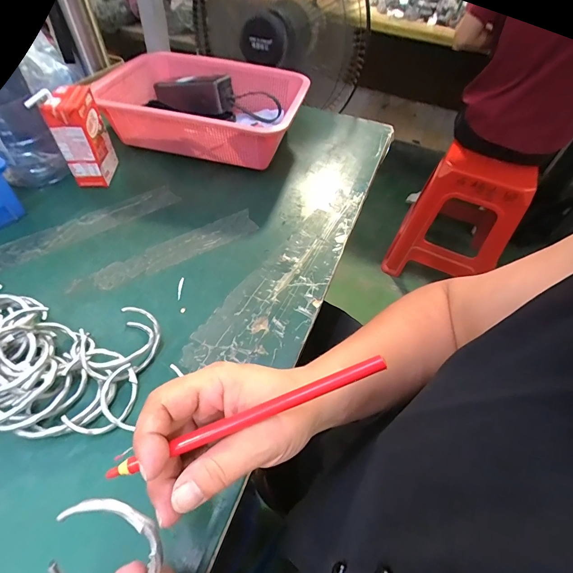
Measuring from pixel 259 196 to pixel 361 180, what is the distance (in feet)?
0.534

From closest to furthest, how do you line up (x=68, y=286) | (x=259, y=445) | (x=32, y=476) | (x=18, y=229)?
(x=259, y=445) → (x=32, y=476) → (x=68, y=286) → (x=18, y=229)

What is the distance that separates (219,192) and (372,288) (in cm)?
95.3

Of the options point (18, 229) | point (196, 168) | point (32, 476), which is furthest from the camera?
point (196, 168)

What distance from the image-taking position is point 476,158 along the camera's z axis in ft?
3.492

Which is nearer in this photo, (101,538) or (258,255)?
(101,538)

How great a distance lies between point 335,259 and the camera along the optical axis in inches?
16.21

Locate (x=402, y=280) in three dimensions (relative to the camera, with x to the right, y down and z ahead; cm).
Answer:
(47.0, -2.3, 136.4)

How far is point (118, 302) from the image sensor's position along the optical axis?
13.87 inches

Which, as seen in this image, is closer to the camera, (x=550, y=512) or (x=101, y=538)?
(x=550, y=512)

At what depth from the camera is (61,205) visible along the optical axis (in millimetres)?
446

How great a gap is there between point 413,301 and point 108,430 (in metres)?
0.289

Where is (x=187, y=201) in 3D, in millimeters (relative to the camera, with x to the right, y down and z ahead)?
(-137, -118, 467)

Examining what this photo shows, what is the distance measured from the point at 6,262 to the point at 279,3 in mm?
618

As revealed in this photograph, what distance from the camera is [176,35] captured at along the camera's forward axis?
60.72 inches

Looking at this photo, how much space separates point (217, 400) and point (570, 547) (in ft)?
0.542

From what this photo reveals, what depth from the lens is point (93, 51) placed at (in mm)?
573

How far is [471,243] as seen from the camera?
5.118 ft

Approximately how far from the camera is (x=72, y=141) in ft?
1.376

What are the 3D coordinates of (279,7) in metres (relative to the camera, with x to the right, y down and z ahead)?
(-0.013, -0.510, 0.616)

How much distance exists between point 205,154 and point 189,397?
42.1cm

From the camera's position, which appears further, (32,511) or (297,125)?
(297,125)

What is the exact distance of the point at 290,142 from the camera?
577 mm
